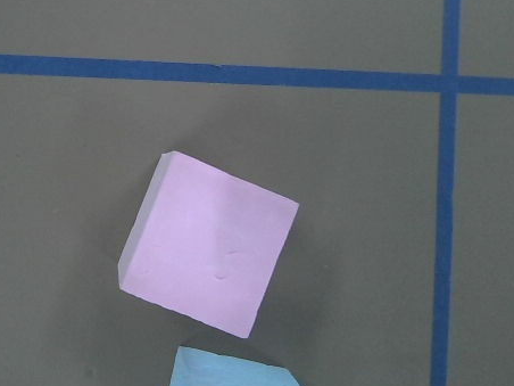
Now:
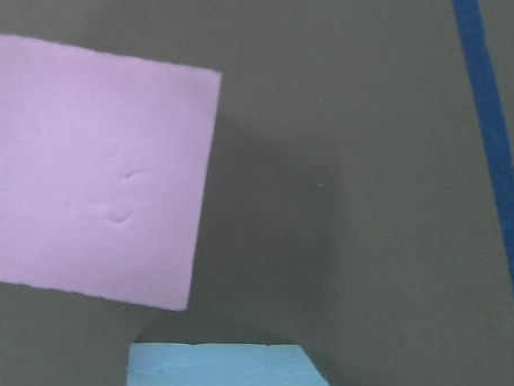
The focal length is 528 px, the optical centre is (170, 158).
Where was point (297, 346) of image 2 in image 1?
[286, 369]
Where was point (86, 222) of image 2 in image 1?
[202, 275]
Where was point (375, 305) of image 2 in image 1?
[342, 352]
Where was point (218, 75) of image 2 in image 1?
[298, 205]
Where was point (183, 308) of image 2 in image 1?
[246, 337]
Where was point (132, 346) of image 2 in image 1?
[179, 348]
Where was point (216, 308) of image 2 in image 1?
hidden
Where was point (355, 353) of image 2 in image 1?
[322, 381]
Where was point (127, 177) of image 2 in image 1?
[231, 253]
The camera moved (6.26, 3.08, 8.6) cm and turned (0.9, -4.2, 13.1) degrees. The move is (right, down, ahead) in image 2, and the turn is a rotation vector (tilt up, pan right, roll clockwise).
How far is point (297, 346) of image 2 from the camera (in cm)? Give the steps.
Match in image 1: (286, 369)
Lens distortion: small
Corrected for the turn = (286, 369) rotated by (-0.9, 4.2, -13.1) degrees = (375, 346)
Parallax in x = 375 - 297 = 78 px
Pixels from centre = 375 - 170 = 205 px
Depth = (focal length * move right - pixels from centre * move ahead) / parallax = (528 * 6.26 - 205 * 8.6) / 78 = (3305.28 - 1763) / 78 = 1542.28 / 78 = 19.8 cm
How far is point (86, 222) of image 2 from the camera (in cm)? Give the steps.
Match in image 1: (202, 275)
Lens distortion: small
Corrected for the turn = (202, 275) rotated by (-0.9, 4.2, -13.1) degrees = (268, 270)
Parallax in x = 268 - 86 = 182 px
Pixels from centre = 268 - 170 = 98 px
Depth = (focal length * move right - pixels from centre * move ahead) / parallax = (528 * 6.26 - 98 * 8.6) / 182 = (3305.28 - 842.8) / 182 = 2462.48 / 182 = 13.5 cm
